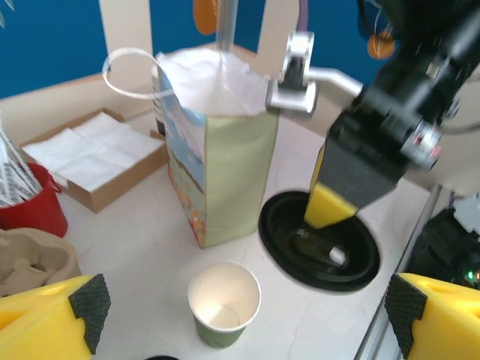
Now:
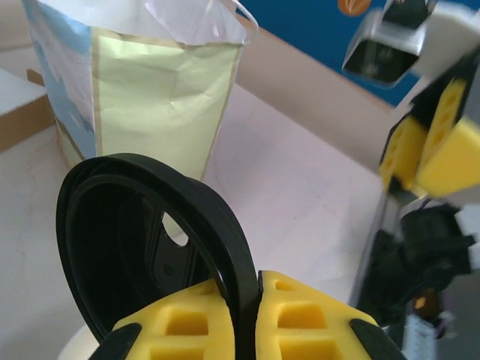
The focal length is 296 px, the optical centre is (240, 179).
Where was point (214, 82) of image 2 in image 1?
[266, 131]
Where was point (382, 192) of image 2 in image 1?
[428, 201]
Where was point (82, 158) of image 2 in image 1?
[193, 180]
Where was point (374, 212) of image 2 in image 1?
[417, 218]
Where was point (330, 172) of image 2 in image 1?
hidden
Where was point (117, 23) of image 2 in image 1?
[207, 98]
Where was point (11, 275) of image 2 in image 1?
[152, 255]
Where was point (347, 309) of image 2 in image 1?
on the gripper
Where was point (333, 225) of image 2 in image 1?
[376, 228]
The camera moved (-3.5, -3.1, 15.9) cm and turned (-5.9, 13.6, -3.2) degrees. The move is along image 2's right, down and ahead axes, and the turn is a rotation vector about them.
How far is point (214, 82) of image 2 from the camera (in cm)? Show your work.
Match in image 1: (266, 131)
Lens distortion: small
Corrected for the turn = (266, 131) rotated by (5.9, -13.6, 3.2) degrees = (199, 98)
Parallax in y = 98 − 82 = 16 px
Pixels from centre = 98 − 179 = -81 px
Depth = (focal length × move down − pixels from centre × move ahead) ÷ parallax = (296 × (-3.1) − (-81) × 15.9) ÷ 16 = (-917.6 − (-1287.9)) ÷ 16 = 370.3 ÷ 16 = 23.1 cm
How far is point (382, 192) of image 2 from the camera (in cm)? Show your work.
Match in image 1: (428, 201)
Lens distortion: small
Corrected for the turn = (428, 201) rotated by (5.9, -13.6, 3.2) degrees = (340, 177)
Parallax in x = 340 − 382 = -42 px
Pixels from centre = 340 − 240 = 100 px
Depth = (focal length × move right − pixels from centre × move ahead) ÷ parallax = (296 × (-3.5) − 100 × 15.9) ÷ (-42) = (-1036 − 1590) ÷ (-42) = -2626 ÷ (-42) = 62.5 cm
